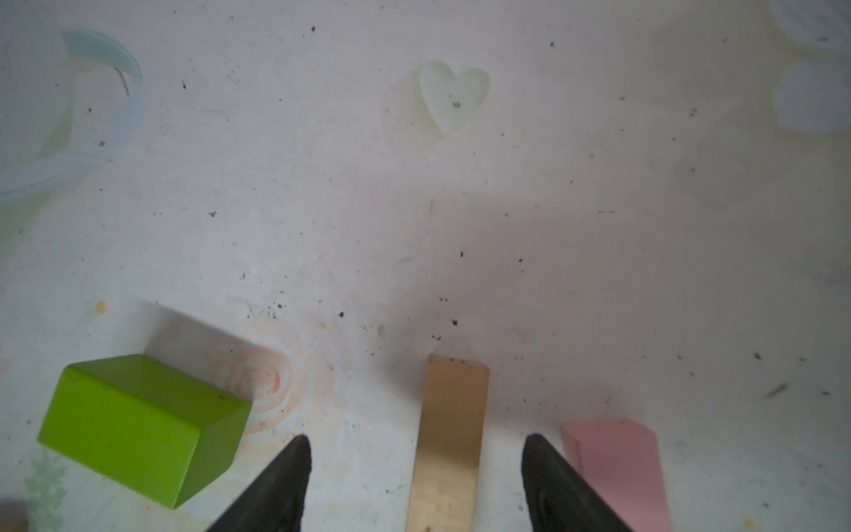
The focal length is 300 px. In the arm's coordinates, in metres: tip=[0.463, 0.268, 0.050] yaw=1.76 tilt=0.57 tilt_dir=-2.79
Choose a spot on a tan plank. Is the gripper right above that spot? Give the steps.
Tan plank: pixel (449, 442)
Where the gripper would land: (419, 425)
Error right in the picture: about 0.011 m
Error up in the picture: about -0.006 m
Picture right, in the arm's axes = (cos(yaw), sin(yaw)) = (cos(1.76), sin(1.76)) = (-0.188, 0.982)
Picture up, in the arm's axes = (-sin(yaw), cos(yaw)) = (-0.982, -0.188)
Move = error right * picture right + error up * picture up = 0.011 * (-0.188, 0.982) + (-0.006) * (-0.982, -0.188) = (0.004, 0.012) m
Target = tip + move = (0.463, 0.268) + (0.004, 0.012) = (0.467, 0.280) m
Distance to move = sqrt(0.004^2 + 0.012^2) = 0.013 m
Lined up (within 0.02 m)? 0.013 < 0.02, so yes
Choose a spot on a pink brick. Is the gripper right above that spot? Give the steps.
Pink brick: pixel (617, 464)
Where the gripper would land: (419, 425)
Error right in the picture: about 0.073 m
Error up in the picture: about -0.012 m
Picture right, in the arm's axes = (cos(yaw), sin(yaw)) = (cos(1.76), sin(1.76)) = (-0.188, 0.982)
Picture up, in the arm's axes = (-sin(yaw), cos(yaw)) = (-0.982, -0.188)
Move = error right * picture right + error up * picture up = 0.073 * (-0.188, 0.982) + (-0.012) * (-0.982, -0.188) = (-0.002, 0.074) m
Target = tip + move = (0.463, 0.268) + (-0.002, 0.074) = (0.461, 0.342) m
Distance to move = sqrt((-0.002)^2 + 0.074^2) = 0.074 m
Lined up (within 0.02 m)? 0.074 >= 0.02, so no
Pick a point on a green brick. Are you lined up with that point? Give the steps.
Green brick: pixel (138, 424)
Where the gripper would land: (419, 425)
Error right in the picture: about -0.103 m
Error up in the picture: about 0.003 m
Picture right, in the arm's axes = (cos(yaw), sin(yaw)) = (cos(1.76), sin(1.76)) = (-0.188, 0.982)
Picture up, in the arm's axes = (-sin(yaw), cos(yaw)) = (-0.982, -0.188)
Move = error right * picture right + error up * picture up = -0.103 * (-0.188, 0.982) + 0.003 * (-0.982, -0.188) = (0.016, -0.102) m
Target = tip + move = (0.463, 0.268) + (0.016, -0.102) = (0.479, 0.166) m
Distance to move = sqrt(0.016^2 + (-0.102)^2) = 0.103 m
Lined up (within 0.02 m)? 0.103 >= 0.02, so no
